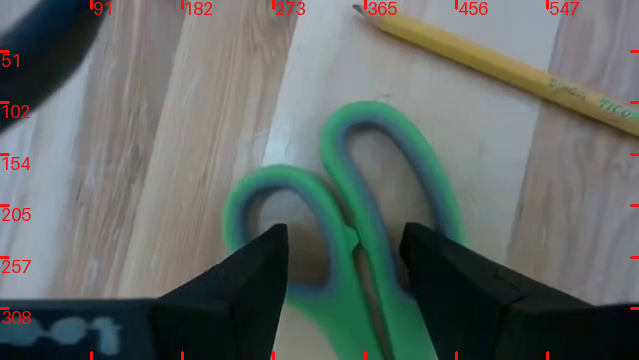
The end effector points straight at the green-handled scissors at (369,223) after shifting 0.5 centimetres right and 0.8 centimetres up.
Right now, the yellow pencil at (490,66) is 7.2 centimetres from the gripper tips.
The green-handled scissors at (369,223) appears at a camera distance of 10.4 centimetres.
